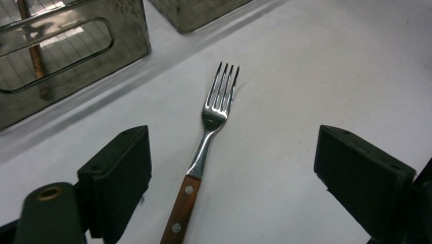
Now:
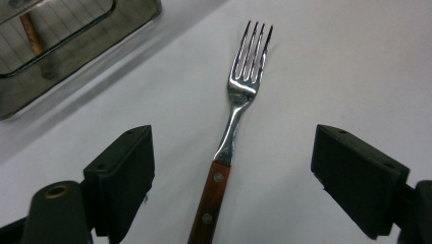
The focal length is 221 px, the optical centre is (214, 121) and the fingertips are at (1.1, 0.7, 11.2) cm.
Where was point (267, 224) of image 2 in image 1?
[233, 236]
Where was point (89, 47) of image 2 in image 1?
[85, 75]
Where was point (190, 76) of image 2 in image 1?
[170, 104]
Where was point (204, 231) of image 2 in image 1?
[173, 239]
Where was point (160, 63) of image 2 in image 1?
[145, 92]
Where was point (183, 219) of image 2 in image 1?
[154, 230]
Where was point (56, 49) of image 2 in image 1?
[56, 74]
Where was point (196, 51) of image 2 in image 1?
[177, 84]
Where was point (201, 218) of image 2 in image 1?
[171, 227]
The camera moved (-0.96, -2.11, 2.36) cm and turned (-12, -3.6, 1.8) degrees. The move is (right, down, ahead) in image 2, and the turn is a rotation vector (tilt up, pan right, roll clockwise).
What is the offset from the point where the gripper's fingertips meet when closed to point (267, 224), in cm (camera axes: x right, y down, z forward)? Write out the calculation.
In image 1: (233, 236)
Lens distortion: small
Without the rotation = (233, 236) rotated by (12, 3.6, -1.8) degrees = (248, 182)
Parallax in y = 182 - 224 = -42 px
Pixels from centre = 182 - 121 = 61 px
Depth = (focal length * move down - pixels from centre * move ahead) / parallax = (221 * (-2.11) - 61 * 2.36) / (-42) = (-466.31 - 143.96) / (-42) = -610.27 / (-42) = 14.5 cm
Right of the camera = (x - centre x) * depth / focal length = (267 - 214) * 14.5 / 221 = 3.5 cm
Down from the camera = (y - centre y) * depth / focal length = (224 - 121) * 14.5 / 221 = 6.8 cm
From the fingertips = (right, down, depth) - fingertips = (3.5, 6.8, 14.5) - (1.1, 0.7, 11.2) = (2.4, 6.1, 3.3) cm
Would the fingertips close on that exact spot? no
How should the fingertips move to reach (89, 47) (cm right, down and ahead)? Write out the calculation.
In image 1: (85, 75)
Lens distortion: small
Without the rotation = (85, 75) rotated by (12, 3.6, -1.8) degrees = (93, 30)
Parallax in y = 30 - 47 = -17 px
Pixels from centre = 30 - 121 = -91 px
Depth = (focal length * move down - pixels from centre * move ahead) / parallax = (221 * (-2.11) - (-91) * 2.36) / (-17) = (-466.31 - (-214.76)) / (-17) = -251.55 / (-17) = 14.8 cm
Right of the camera = (x - centre x) * depth / focal length = (89 - 214) * 14.8 / 221 = -8.4 cm
Down from the camera = (y - centre y) * depth / focal length = (47 - 121) * 14.8 / 221 = -5.0 cm
From the fingertips = (right, down, depth) - fingertips = (-8.4, -5.0, 14.8) - (1.1, 0.7, 11.2) = (-9.5, -5.7, 3.6) cm
Would the fingertips close on that exact spot? no
